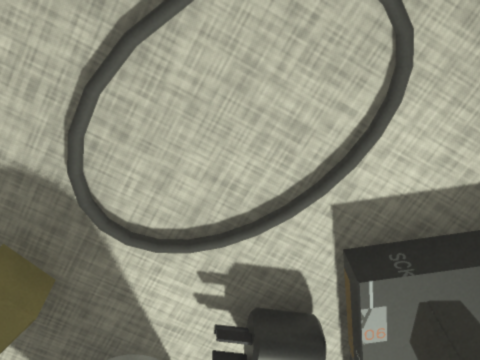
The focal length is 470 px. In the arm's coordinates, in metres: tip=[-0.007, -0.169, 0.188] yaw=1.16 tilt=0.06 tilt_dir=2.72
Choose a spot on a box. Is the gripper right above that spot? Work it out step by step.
Box: pixel (446, 272)
Going straight down, the gripper lands at: (191, 156)
Error right in the picture: about 0.107 m
Error up in the picture: about -0.043 m
Picture right, in the arm's axes = (cos(yaw), sin(yaw)) = (cos(1.16), sin(1.16)) = (0.399, 0.917)
Picture up, in the arm's axes = (-sin(yaw), cos(yaw)) = (-0.917, 0.399)
Move = error right * picture right + error up * picture up = 0.107 * (0.399, 0.917) + (-0.043) * (-0.917, 0.399) = (0.082, 0.081) m
Goal = tip + move = (-0.007, -0.169) + (0.082, 0.081) = (0.075, -0.088) m
Length of the move = sqrt(0.082^2 + 0.081^2) = 0.115 m
Lined up (within 0.02 m)? 0.115 >= 0.02, so no
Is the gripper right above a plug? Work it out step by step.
Plug: pixel (274, 337)
Going straight down, the gripper lands at: (191, 156)
Error right in the picture: about 0.036 m
Error up in the picture: about -0.078 m
Picture right, in the arm's axes = (cos(yaw), sin(yaw)) = (cos(1.16), sin(1.16)) = (0.399, 0.917)
Picture up, in the arm's axes = (-sin(yaw), cos(yaw)) = (-0.917, 0.399)
Move = error right * picture right + error up * picture up = 0.036 * (0.399, 0.917) + (-0.078) * (-0.917, 0.399) = (0.086, 0.002) m
Goal = tip + move = (-0.007, -0.169) + (0.086, 0.002) = (0.079, -0.167) m
Length of the move = sqrt(0.086^2 + 0.002^2) = 0.086 m
Lined up (within 0.02 m)? 0.086 >= 0.02, so no
